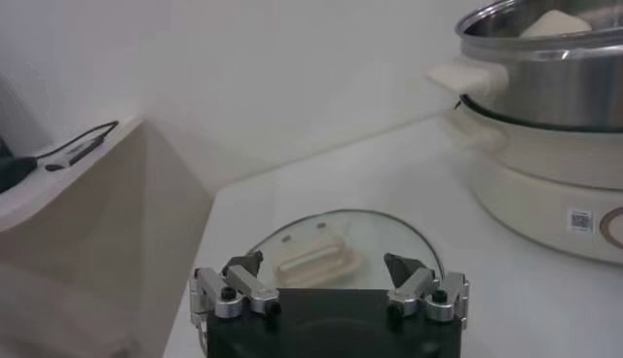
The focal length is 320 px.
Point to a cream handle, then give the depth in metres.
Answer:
[316, 261], 0.371 metres

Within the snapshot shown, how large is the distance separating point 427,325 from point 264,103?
562mm

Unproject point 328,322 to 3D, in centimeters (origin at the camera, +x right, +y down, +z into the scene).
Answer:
(0.7, 6.3, 14.1)

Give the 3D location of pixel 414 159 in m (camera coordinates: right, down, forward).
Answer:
(0.178, -0.038, 0.564)

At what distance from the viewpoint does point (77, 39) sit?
557mm

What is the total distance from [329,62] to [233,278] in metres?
0.52

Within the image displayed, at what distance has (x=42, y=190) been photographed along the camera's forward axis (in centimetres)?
37.8

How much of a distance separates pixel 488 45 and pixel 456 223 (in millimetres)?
219

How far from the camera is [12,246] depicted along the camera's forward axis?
74.3cm

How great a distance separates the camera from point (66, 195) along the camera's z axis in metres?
0.69

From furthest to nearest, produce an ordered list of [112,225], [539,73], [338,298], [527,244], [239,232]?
[112,225], [239,232], [527,244], [539,73], [338,298]

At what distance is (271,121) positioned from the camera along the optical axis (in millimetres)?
656

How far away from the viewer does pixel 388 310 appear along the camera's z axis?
0.495 ft

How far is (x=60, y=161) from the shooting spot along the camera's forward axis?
429mm

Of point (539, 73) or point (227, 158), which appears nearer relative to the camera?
point (539, 73)

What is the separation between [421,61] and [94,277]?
36.37 inches

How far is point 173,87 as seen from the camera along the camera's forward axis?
0.61 metres

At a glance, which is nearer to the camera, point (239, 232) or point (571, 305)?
point (571, 305)
